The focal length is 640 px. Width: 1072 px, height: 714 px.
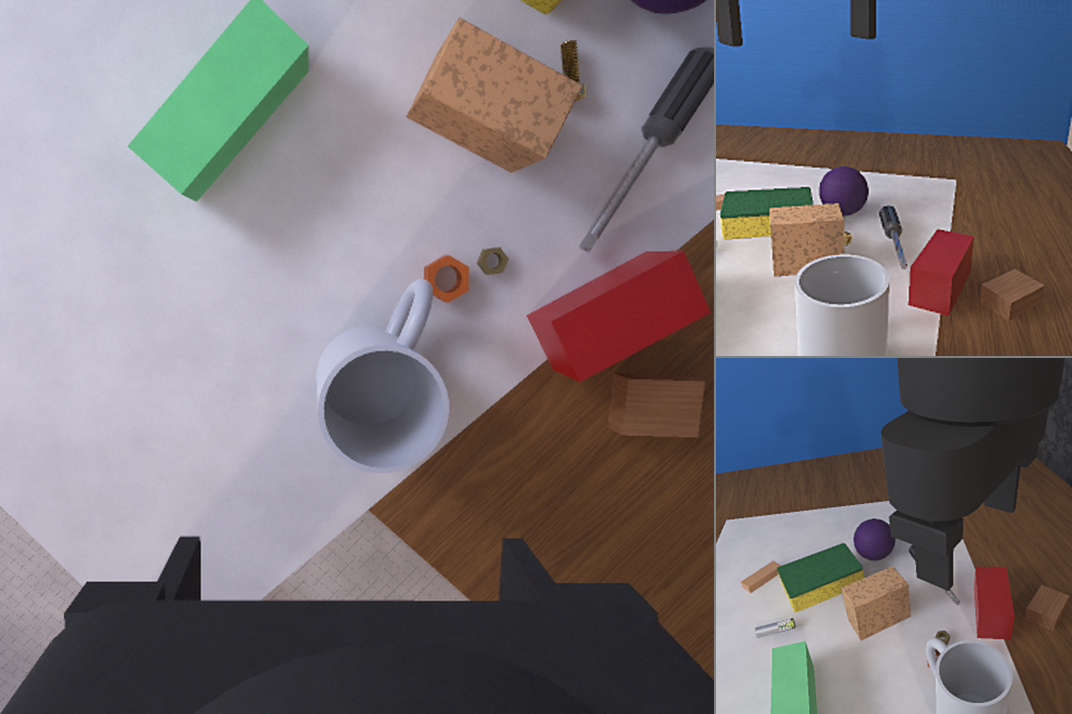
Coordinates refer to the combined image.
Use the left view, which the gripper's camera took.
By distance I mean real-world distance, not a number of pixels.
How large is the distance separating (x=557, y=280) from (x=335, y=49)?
0.199 m

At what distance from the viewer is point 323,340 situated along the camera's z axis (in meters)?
0.413

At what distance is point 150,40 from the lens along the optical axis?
0.379 m

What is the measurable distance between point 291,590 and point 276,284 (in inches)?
34.05

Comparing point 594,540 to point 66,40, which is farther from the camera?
point 594,540

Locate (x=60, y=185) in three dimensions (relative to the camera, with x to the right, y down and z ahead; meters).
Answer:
(-0.181, -0.104, 0.387)

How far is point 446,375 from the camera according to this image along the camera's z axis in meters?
0.422

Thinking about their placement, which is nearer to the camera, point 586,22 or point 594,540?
point 586,22

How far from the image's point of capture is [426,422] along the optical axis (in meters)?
0.360

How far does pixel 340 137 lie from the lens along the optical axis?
395 mm

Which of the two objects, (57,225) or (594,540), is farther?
(594,540)

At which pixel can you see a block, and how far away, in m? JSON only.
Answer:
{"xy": [224, 100], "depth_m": 0.341}

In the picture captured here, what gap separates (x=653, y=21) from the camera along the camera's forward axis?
1.307 feet

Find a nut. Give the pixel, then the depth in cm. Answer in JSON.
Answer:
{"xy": [460, 273], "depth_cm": 40.0}

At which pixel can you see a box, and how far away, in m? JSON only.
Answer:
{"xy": [492, 98], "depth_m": 0.338}

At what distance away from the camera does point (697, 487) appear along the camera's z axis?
447 millimetres

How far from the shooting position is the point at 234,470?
422mm

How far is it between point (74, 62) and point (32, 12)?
3.5 cm

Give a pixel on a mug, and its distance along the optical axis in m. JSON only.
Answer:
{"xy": [382, 391], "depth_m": 0.417}

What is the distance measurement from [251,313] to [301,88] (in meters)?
0.140

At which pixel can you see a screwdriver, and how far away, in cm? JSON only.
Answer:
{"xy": [664, 124], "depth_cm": 38.7}

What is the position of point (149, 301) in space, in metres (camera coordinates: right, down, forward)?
(-0.131, -0.035, 0.401)
